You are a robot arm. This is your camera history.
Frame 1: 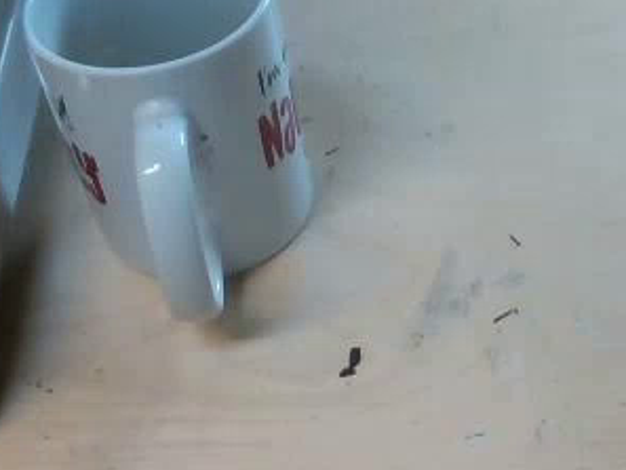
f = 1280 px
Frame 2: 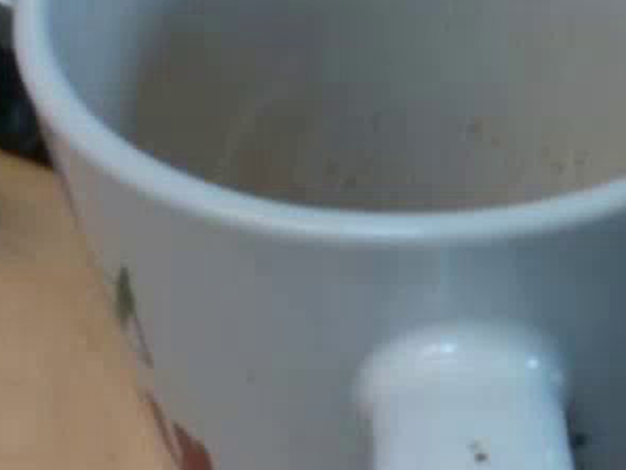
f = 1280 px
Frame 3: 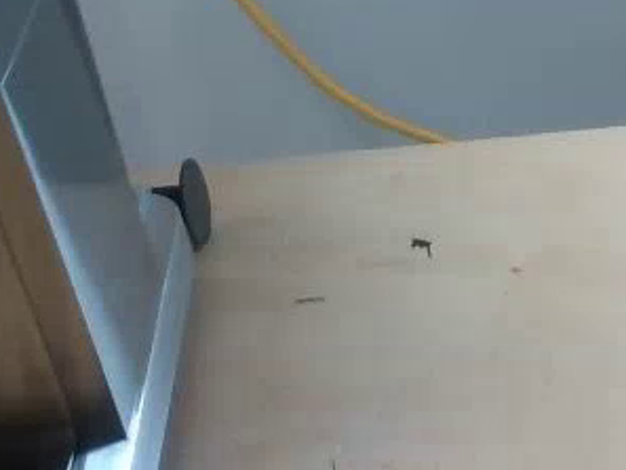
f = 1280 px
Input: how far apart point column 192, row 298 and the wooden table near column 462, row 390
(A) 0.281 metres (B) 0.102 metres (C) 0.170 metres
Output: C
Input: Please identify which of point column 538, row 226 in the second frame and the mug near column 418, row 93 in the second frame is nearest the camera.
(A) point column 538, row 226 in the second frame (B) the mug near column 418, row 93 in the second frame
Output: A
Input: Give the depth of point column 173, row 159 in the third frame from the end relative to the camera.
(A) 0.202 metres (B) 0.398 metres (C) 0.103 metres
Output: B
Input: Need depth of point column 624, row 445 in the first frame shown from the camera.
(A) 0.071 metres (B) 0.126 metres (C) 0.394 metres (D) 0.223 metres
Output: C
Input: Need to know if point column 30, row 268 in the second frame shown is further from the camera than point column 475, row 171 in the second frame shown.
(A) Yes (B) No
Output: A
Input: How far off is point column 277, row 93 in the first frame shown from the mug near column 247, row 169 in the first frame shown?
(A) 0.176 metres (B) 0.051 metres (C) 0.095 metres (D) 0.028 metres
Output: D
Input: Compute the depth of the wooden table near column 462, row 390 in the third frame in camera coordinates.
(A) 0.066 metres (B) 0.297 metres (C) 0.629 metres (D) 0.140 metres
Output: C
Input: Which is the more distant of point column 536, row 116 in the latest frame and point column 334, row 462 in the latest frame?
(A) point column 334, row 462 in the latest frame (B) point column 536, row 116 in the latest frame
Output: B
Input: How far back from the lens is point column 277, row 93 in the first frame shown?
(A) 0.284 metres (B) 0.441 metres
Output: B
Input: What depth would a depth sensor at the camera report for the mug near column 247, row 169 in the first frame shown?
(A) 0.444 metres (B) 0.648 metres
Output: A
